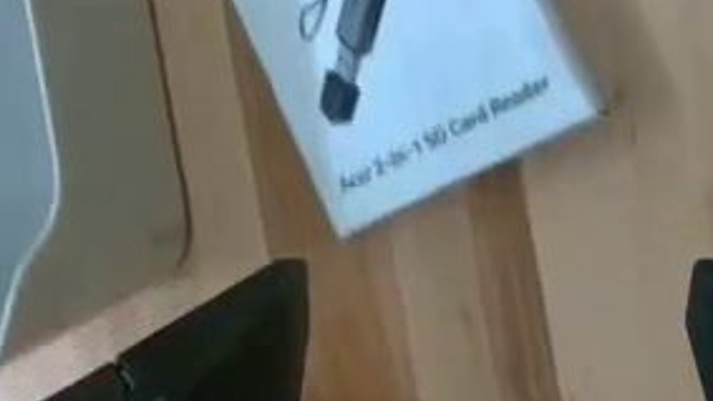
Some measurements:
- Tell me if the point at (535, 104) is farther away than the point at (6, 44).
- no
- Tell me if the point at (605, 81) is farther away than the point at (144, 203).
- no
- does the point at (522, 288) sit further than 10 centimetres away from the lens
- yes
